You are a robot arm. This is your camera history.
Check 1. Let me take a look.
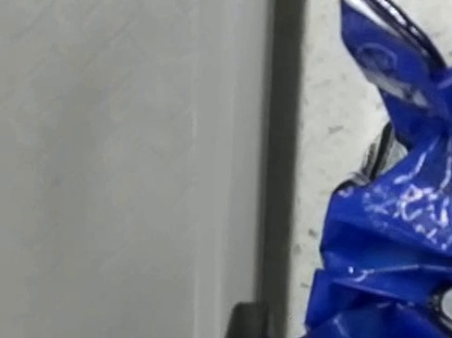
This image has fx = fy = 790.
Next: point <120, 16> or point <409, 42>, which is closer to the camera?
That's point <409, 42>.

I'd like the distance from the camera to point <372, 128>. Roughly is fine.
Depth: 8 inches.

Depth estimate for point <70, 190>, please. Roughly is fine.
Approximately 9 inches.

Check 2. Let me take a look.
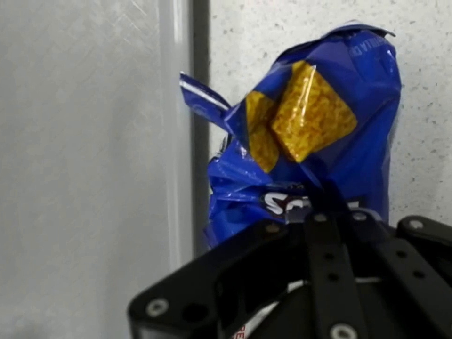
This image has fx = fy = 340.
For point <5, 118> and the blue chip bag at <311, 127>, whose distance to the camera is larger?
Point <5, 118> is farther.

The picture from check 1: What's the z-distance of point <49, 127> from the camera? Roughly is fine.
Point <49, 127> sits about 9 inches away.

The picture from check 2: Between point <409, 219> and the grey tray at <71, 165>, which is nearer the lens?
That's point <409, 219>.

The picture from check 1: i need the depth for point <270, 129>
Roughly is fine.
Around 8 inches.

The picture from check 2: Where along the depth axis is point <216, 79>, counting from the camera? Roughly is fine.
Maybe 8 inches.

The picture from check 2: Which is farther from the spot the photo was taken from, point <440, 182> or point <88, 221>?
Farther: point <88, 221>

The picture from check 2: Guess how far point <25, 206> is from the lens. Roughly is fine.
Looks like 9 inches.

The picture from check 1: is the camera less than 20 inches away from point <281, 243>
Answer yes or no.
Yes.

